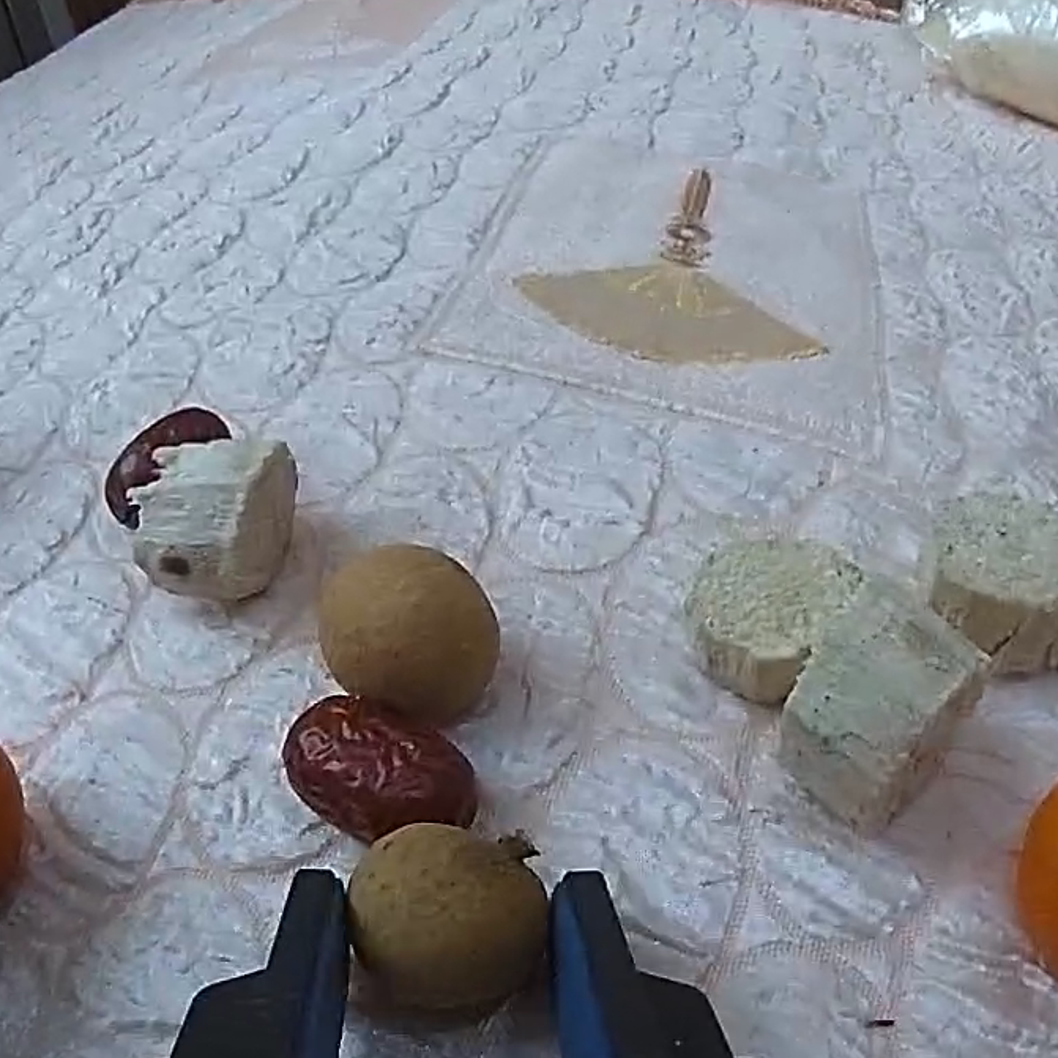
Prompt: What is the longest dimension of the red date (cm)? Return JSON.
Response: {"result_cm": 3}

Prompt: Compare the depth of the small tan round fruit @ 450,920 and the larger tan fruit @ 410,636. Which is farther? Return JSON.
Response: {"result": "larger tan fruit"}

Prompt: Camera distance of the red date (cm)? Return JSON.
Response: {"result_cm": 13}

